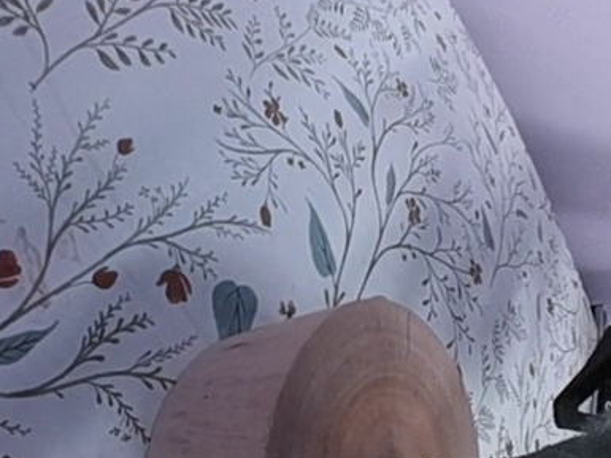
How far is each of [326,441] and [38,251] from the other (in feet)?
0.292

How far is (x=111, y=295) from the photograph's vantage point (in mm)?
145

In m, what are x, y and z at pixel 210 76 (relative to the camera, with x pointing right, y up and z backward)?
(-0.037, 0.060, -0.203)

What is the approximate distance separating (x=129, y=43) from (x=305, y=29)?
0.116 meters

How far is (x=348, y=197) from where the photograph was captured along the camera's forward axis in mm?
248

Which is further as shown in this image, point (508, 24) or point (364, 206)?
point (508, 24)

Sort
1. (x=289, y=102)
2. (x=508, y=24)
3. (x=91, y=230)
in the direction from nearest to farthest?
(x=91, y=230), (x=289, y=102), (x=508, y=24)

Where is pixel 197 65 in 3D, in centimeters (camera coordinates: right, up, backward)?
(-4.1, 6.3, -20.0)

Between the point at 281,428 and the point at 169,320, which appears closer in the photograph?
the point at 281,428

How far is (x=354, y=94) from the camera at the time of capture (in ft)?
0.933

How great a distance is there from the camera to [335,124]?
0.260 metres

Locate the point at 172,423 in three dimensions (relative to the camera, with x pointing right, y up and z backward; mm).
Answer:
(-36, -52, -135)

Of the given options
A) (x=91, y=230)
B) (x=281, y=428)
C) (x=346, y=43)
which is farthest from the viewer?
(x=346, y=43)

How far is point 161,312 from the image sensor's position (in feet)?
0.511

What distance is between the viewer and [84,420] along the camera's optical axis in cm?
12.6

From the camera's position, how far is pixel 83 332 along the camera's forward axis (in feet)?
0.441

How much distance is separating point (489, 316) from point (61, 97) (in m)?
0.284

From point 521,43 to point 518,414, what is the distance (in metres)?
0.387

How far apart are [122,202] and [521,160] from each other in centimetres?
44.4

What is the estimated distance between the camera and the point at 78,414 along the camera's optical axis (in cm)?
12.6

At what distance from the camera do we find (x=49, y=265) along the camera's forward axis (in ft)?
0.438

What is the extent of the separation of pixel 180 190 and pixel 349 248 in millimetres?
89

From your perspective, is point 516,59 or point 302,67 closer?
point 302,67
